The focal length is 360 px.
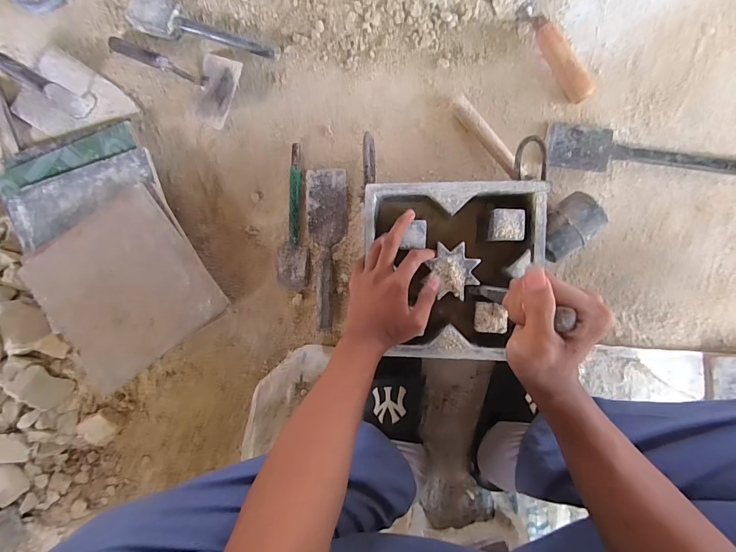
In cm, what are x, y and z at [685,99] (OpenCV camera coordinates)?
(47.9, -26.6, 54.6)

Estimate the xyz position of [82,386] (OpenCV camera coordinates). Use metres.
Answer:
(-0.540, 0.209, 0.685)

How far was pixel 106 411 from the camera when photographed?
671mm

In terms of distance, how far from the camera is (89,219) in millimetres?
591

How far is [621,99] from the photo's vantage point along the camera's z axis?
55.7 centimetres

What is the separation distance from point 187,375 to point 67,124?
51.4 cm

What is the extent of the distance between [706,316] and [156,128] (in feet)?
3.195

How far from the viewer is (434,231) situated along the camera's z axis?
0.548m

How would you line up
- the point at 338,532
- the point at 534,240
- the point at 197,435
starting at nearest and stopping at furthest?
the point at 338,532
the point at 534,240
the point at 197,435

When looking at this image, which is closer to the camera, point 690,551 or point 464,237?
point 690,551

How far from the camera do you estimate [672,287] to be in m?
0.562

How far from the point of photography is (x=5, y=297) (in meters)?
0.662

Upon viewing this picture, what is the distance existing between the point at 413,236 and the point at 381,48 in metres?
0.345

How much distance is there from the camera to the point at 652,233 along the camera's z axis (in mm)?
557

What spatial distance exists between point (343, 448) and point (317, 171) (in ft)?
1.437

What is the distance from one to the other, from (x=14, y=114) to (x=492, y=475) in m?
1.052

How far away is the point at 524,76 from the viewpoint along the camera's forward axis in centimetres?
57.2

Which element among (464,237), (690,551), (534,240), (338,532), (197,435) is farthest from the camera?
(197,435)

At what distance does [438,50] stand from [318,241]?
367 millimetres

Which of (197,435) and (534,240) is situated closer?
(534,240)

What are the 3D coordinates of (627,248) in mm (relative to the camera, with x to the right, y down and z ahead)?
(403, -43, 562)

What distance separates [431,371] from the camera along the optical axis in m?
0.609

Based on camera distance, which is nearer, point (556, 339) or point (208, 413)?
point (556, 339)
